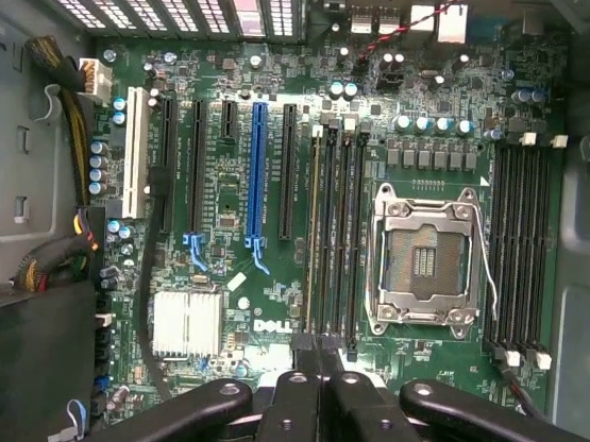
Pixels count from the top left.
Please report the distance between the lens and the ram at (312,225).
Approximately 11 inches
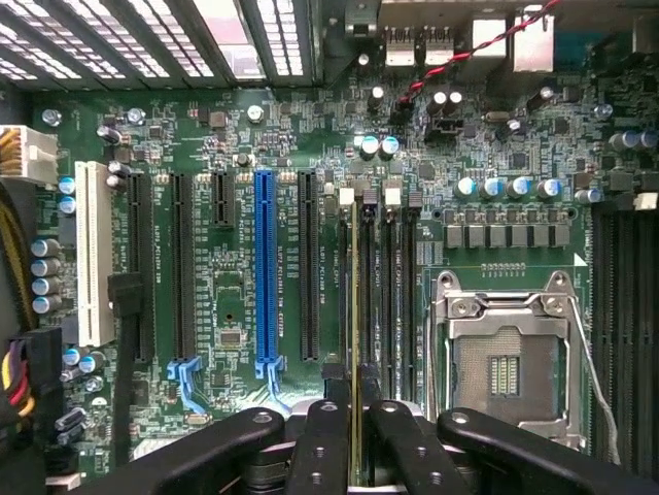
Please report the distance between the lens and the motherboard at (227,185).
Approximately 8 inches
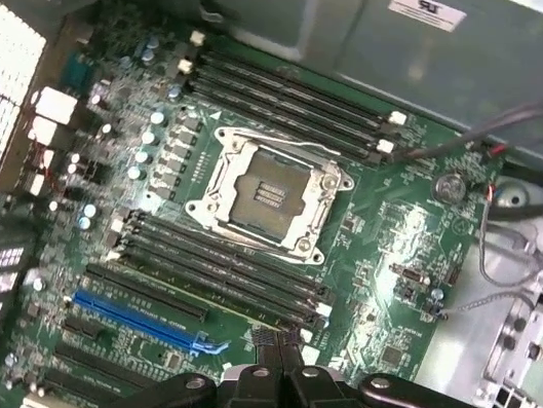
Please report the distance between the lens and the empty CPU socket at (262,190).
Approximately 11 inches
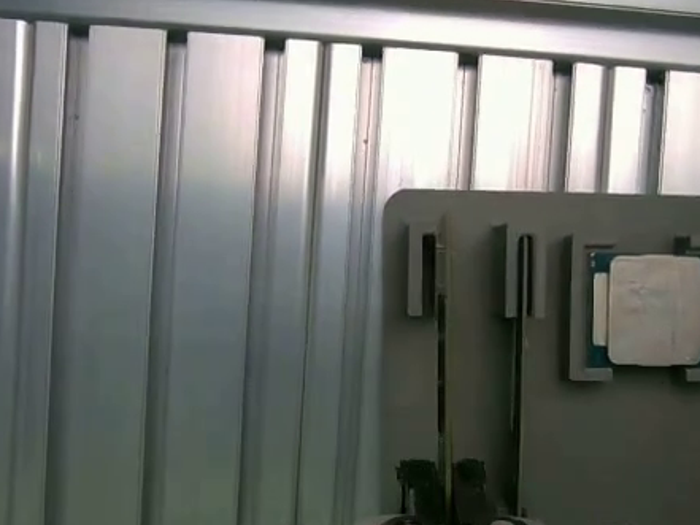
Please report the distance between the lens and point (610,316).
Approximately 9 inches
